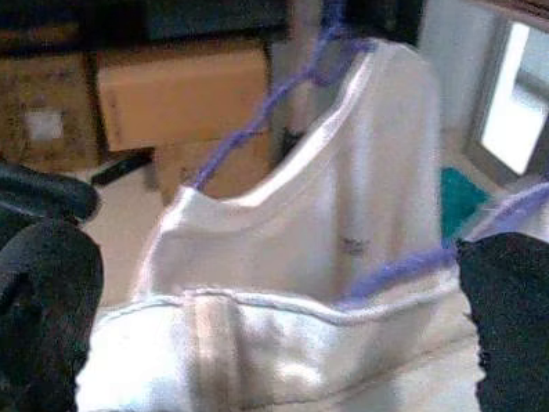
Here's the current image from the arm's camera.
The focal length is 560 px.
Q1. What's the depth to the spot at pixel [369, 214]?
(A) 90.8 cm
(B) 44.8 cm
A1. B

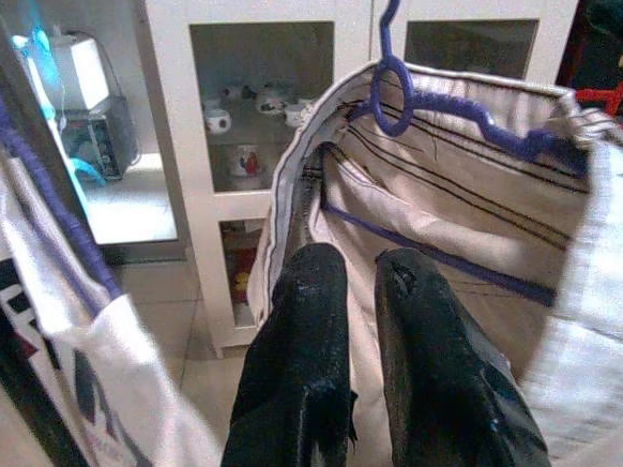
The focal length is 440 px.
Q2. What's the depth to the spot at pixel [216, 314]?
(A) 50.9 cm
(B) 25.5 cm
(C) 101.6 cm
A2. C

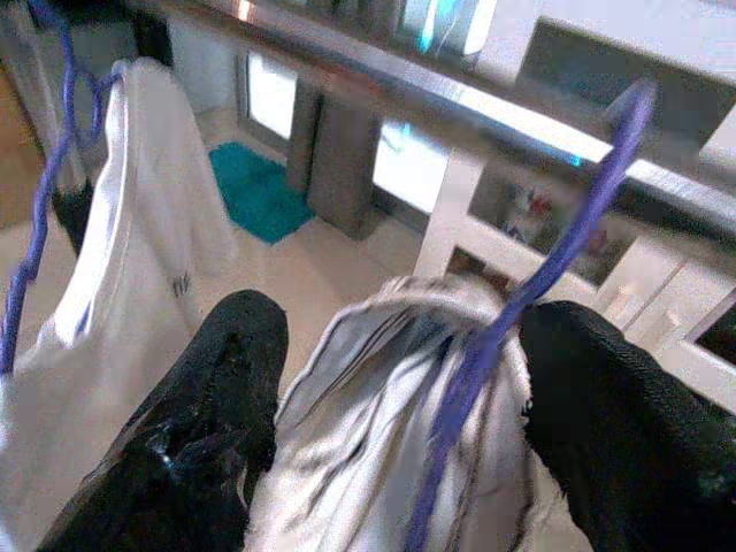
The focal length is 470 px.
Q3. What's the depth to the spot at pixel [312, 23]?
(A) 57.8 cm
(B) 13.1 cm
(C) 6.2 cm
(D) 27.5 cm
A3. B

